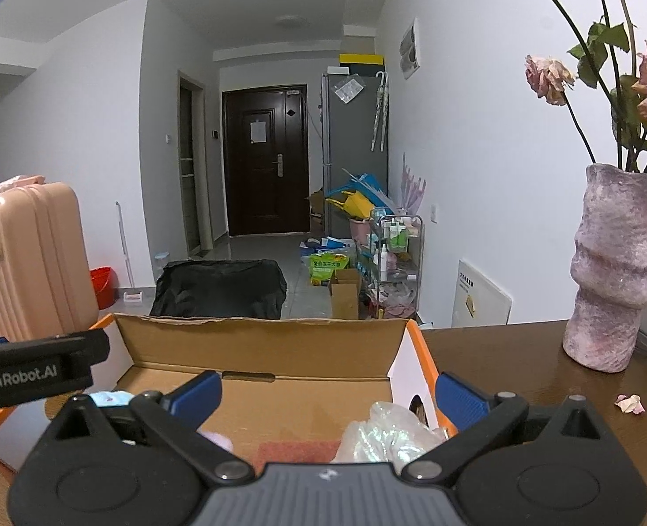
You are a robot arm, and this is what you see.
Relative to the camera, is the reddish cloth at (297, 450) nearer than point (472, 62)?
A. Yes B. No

A. Yes

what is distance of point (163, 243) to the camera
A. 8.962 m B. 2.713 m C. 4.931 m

B. 2.713 m

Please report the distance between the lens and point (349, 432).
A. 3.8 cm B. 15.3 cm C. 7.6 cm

B. 15.3 cm

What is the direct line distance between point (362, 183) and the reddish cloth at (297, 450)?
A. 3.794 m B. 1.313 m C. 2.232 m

C. 2.232 m

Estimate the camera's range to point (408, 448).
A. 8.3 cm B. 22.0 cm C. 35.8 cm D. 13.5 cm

D. 13.5 cm

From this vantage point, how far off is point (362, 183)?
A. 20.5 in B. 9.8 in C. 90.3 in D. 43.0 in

C. 90.3 in

